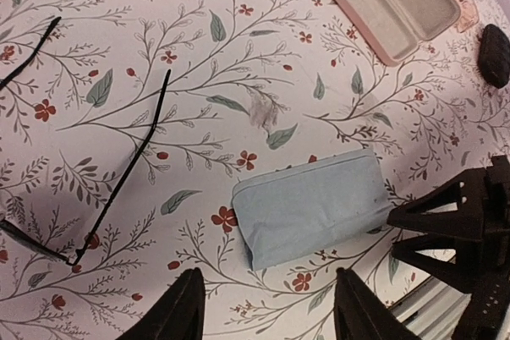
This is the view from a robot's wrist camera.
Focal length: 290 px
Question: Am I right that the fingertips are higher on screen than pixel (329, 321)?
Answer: Yes.

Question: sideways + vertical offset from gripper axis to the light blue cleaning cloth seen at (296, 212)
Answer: 0.020m right, then 0.055m down.

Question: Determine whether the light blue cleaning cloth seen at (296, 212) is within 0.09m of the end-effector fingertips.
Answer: No.

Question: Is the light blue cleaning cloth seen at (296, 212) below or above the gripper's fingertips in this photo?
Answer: Above.

